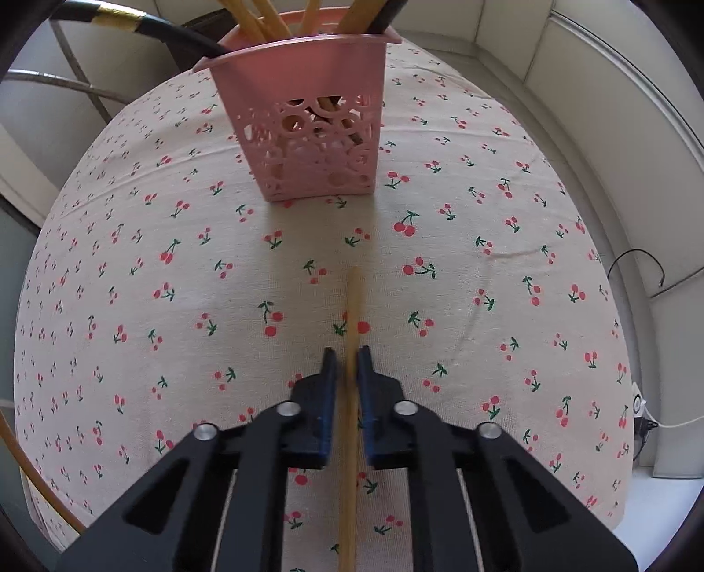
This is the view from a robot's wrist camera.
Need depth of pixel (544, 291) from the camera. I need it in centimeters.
13.5 cm
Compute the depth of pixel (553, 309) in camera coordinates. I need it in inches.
5.1 in
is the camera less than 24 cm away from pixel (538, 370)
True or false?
true
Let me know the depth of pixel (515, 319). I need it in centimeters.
13.0 cm
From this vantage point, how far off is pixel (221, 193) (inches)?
6.4 in
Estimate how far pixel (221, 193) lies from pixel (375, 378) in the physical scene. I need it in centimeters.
15.3 cm
